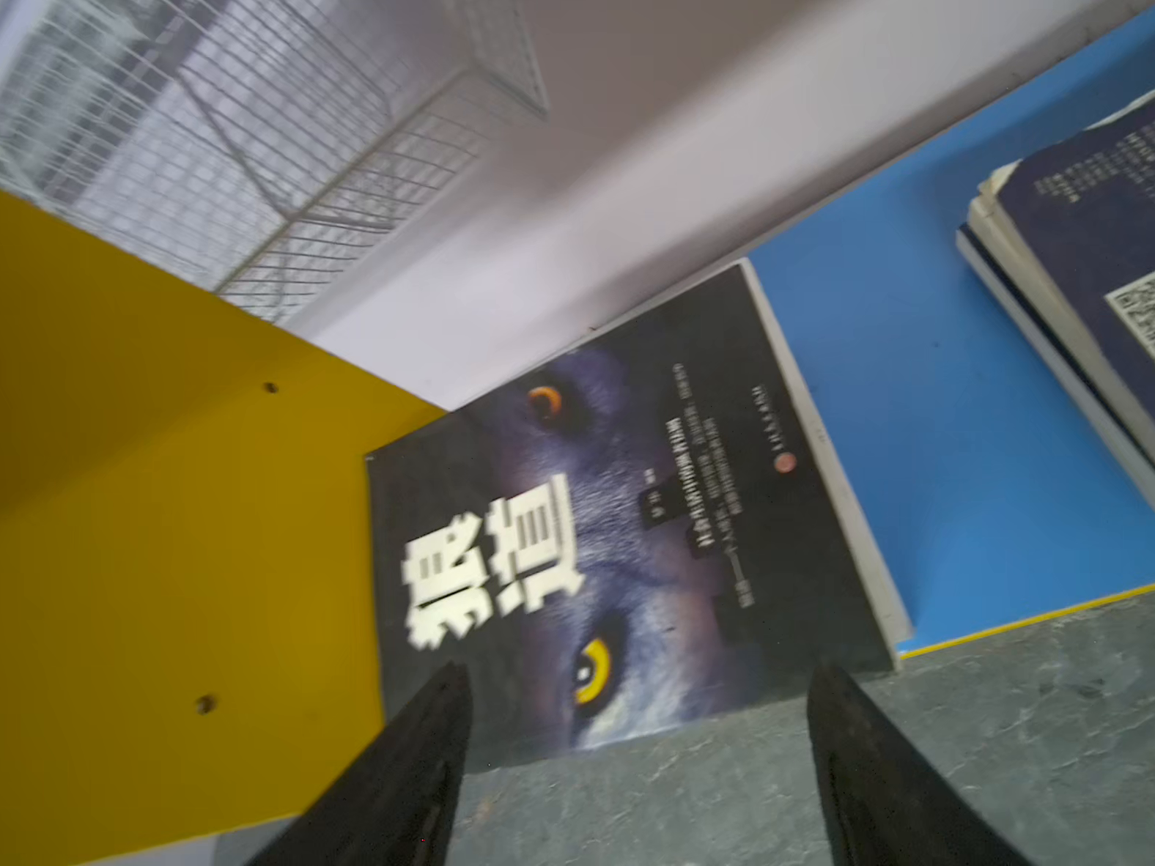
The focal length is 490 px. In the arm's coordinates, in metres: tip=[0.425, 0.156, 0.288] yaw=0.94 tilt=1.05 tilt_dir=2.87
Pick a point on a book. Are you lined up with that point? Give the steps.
Book: at (623, 543)
Where the gripper would land if lowered straight down: (764, 686)
Error right in the picture ≈ -0.049 m
Error up in the picture ≈ 0.046 m
Picture right, in the arm's axes = (cos(yaw), sin(yaw)) = (cos(0.94), sin(0.94)) = (0.590, 0.808)
Picture up, in the arm's axes = (-sin(yaw), cos(yaw)) = (-0.808, 0.590)
Move = error right · picture right + error up · picture up = -0.049 · (0.590, 0.808) + 0.046 · (-0.808, 0.590) = (-0.066, -0.012) m
Target = tip + move = (0.425, 0.156) + (-0.066, -0.012) = (0.359, 0.144) m
Distance to move = √((-0.066)² + (-0.012)²) = 0.067 m
Lined up (within 0.02 m)? 0.067 ≥ 0.02, so no
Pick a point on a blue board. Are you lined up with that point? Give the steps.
Blue board: at (1013, 525)
Where the gripper would land if lowered straight down: (764, 686)
Error right in the picture ≈ 0.082 m
Error up in the picture ≈ 0.047 m
Picture right, in the arm's axes = (cos(yaw), sin(yaw)) = (cos(0.94), sin(0.94)) = (0.590, 0.808)
Picture up, in the arm's axes = (-sin(yaw), cos(yaw)) = (-0.808, 0.590)
Move = error right · picture right + error up · picture up = 0.082 · (0.590, 0.808) + 0.047 · (-0.808, 0.590) = (0.010, 0.094) m
Target = tip + move = (0.425, 0.156) + (0.010, 0.094) = (0.435, 0.250) m
Distance to move = √(0.010² + 0.094²) = 0.095 m
Lined up (within 0.02 m)? 0.095 ≥ 0.02, so no
